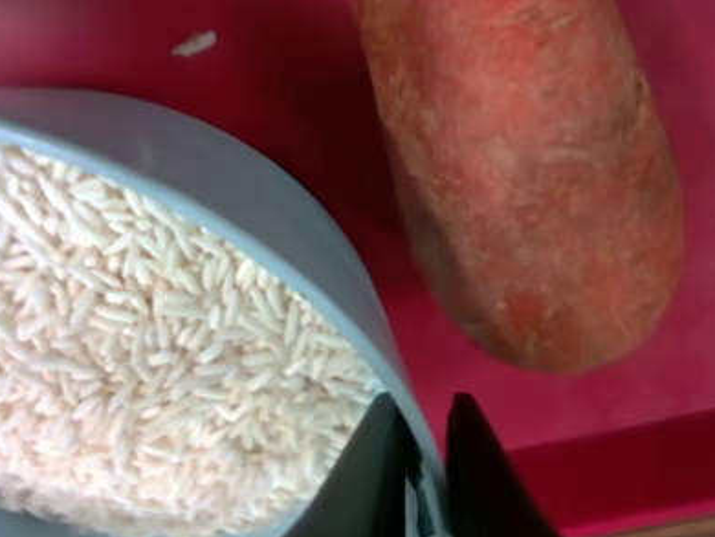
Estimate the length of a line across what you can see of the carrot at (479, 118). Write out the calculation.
True size ≈ 3.1 cm
Opposite edges: (389, 141), (643, 78)
Apparent size = √((643 − 389)² + (141 − 78)²) = 262 px
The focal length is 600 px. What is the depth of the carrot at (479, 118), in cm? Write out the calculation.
Depth = focal length × true size / apparent size = 600 × 3.1 / 262 = 7.1 cm
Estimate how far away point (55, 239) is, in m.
0.092
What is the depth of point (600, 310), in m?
0.074
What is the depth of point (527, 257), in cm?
7.0
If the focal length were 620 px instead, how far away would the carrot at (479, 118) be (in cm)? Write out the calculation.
Depth = focal length × true size / apparent size = 620 × 3.1 / 262 = 7.3 cm
